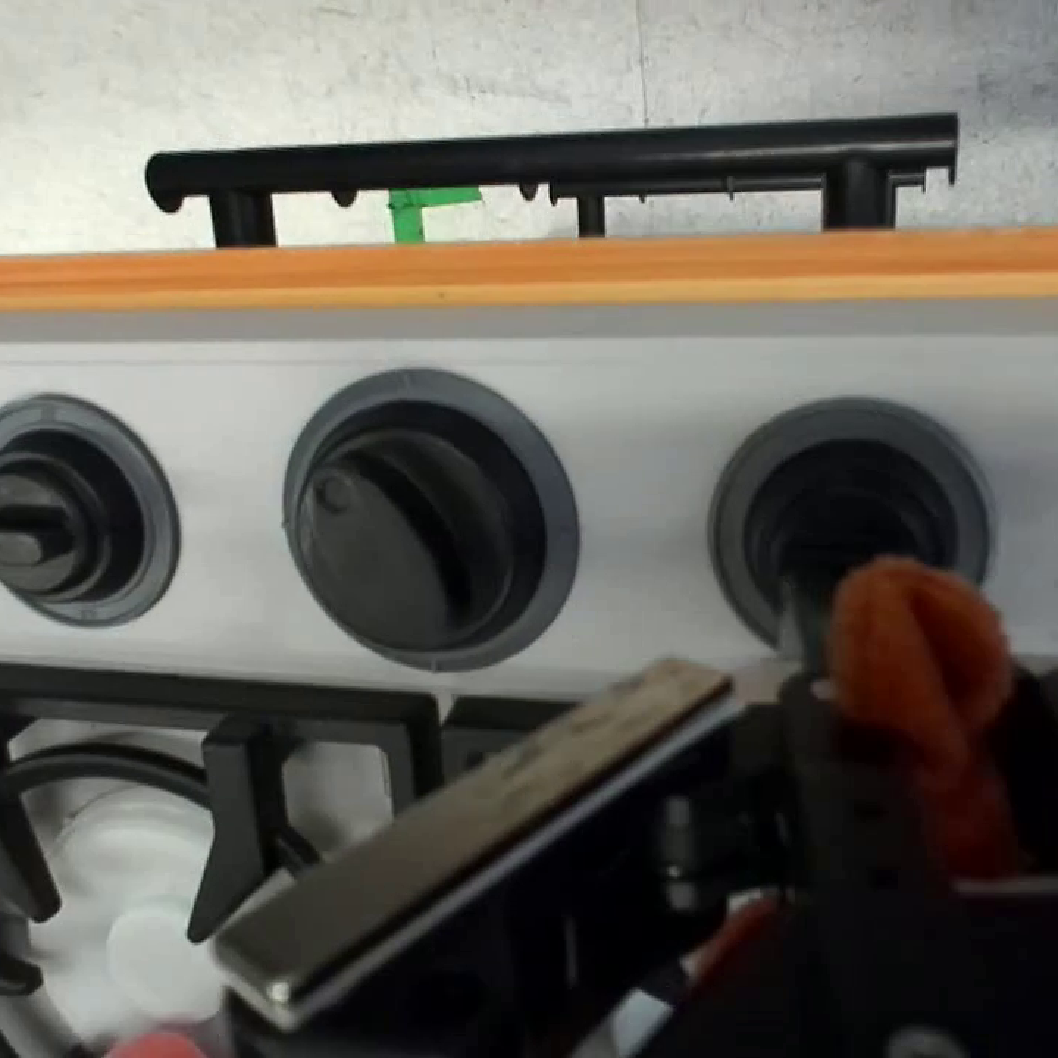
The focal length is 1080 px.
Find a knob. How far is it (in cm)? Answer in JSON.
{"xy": [858, 485], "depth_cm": 17.7}
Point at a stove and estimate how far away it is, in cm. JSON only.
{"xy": [629, 485], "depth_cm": 19.2}
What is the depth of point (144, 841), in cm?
23.6
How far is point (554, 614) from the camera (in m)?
0.202
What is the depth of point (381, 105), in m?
0.781
